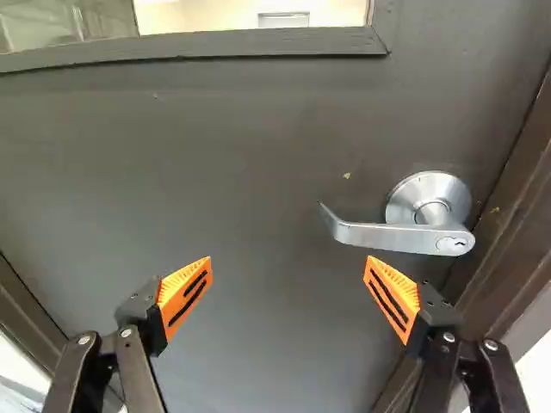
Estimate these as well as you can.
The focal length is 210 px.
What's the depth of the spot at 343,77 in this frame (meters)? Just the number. 0.193
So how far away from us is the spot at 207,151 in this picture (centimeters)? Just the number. 25.1
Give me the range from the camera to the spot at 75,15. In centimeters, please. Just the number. 21.3
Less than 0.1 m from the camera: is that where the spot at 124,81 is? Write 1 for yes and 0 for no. 0
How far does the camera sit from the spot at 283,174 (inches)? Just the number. 9.7
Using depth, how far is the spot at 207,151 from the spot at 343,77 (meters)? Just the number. 0.169
